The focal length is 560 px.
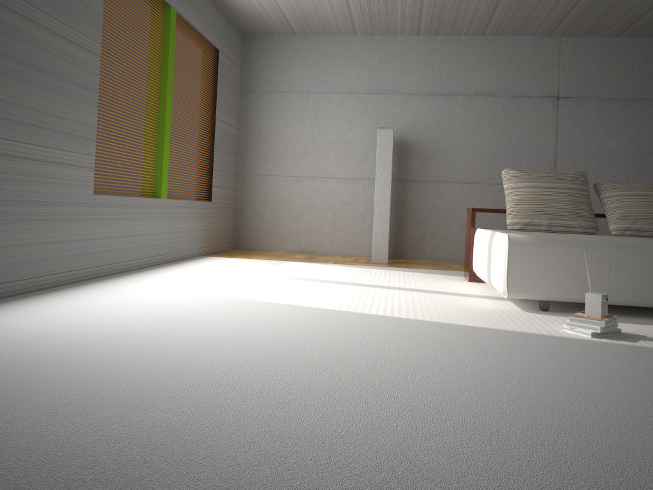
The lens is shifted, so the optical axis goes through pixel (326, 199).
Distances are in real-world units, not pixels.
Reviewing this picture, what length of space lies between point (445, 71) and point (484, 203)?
1.93 metres

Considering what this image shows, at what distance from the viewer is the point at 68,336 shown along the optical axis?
256 cm

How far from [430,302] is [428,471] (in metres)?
2.70

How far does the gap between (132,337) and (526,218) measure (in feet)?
12.1

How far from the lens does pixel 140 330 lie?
274 centimetres

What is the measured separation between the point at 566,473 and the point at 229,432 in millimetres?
882

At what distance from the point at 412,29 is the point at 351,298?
4828 millimetres

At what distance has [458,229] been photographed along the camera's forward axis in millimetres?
7810

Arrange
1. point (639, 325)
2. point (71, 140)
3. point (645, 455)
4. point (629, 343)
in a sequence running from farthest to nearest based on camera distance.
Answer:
point (71, 140) → point (639, 325) → point (629, 343) → point (645, 455)

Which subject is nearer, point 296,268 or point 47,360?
point 47,360

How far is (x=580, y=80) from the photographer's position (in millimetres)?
7650

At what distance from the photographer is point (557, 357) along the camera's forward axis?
2.60 meters

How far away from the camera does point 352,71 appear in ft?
26.4

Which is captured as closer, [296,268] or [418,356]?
[418,356]

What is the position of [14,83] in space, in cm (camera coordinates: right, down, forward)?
(-190, -71, 343)

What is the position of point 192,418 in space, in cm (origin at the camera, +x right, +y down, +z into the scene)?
(-39, 64, 165)

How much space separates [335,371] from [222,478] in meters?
0.95

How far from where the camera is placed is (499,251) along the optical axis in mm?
4026

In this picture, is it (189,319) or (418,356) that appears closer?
(418,356)

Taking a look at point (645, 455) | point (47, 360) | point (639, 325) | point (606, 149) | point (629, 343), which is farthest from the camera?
point (606, 149)

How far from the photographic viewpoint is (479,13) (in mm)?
6977

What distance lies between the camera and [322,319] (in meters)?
3.23

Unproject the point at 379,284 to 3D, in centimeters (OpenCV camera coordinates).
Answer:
(46, 74, 495)
